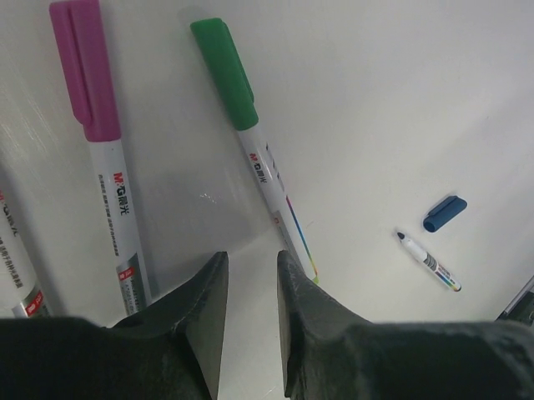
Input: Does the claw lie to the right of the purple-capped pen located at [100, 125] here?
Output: Yes.
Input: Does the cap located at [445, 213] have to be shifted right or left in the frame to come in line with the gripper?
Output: left
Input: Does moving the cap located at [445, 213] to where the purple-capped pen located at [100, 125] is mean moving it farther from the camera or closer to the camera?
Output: closer
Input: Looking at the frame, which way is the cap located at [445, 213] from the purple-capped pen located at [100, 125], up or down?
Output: down
